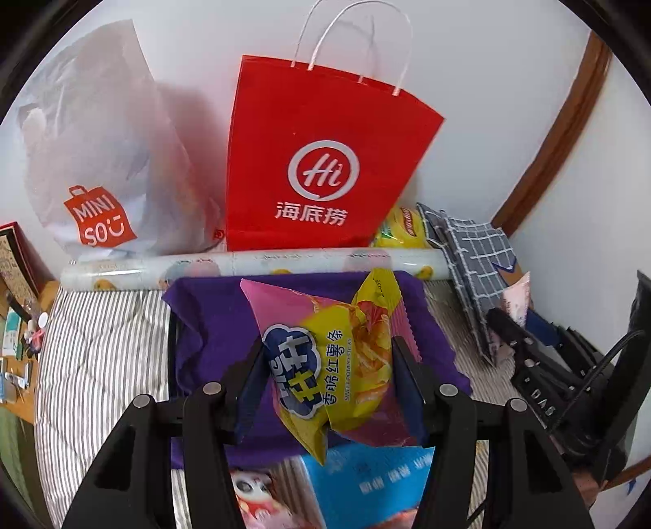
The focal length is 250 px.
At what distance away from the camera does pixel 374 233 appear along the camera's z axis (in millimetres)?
388

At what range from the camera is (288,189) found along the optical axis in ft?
0.947

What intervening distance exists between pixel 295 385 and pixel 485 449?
34.7 cm

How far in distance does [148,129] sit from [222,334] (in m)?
0.243

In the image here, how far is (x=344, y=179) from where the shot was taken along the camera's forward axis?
0.956ft

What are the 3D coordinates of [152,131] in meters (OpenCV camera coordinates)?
(-0.180, -0.148, 0.173)

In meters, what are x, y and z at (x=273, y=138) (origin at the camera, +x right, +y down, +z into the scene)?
(-0.060, -0.145, 0.231)

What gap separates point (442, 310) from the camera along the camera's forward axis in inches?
16.15

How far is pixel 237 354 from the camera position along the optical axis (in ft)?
0.850

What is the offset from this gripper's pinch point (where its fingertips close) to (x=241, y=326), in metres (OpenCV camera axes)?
(-0.106, 0.024, 0.151)

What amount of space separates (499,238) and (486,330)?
28.2cm

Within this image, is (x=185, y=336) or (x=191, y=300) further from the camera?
(x=191, y=300)

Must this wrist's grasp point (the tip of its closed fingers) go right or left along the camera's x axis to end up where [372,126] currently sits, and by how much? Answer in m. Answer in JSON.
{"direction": "right", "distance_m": 0.046}

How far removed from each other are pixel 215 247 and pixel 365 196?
0.776 ft

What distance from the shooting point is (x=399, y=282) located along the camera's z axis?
37.4 centimetres

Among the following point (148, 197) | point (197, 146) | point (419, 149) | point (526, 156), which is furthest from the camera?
point (526, 156)

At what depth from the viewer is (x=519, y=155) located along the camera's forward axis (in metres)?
0.430

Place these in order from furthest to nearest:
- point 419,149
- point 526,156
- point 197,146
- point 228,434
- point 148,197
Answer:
point 526,156 → point 197,146 → point 419,149 → point 148,197 → point 228,434

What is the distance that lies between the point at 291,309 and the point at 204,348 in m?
0.206

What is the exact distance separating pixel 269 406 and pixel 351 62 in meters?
0.442

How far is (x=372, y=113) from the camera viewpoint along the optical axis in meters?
0.222

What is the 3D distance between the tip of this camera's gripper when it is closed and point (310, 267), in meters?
0.204

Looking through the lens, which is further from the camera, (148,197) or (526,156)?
(526,156)

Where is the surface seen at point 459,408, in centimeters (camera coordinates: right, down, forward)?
(3.9, 4.0, 6.1)

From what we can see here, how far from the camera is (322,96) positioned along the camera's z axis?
20.0 cm

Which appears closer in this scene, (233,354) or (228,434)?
(228,434)

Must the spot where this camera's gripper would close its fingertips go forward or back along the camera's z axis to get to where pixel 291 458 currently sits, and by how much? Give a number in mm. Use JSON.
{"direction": "forward", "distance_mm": 69}
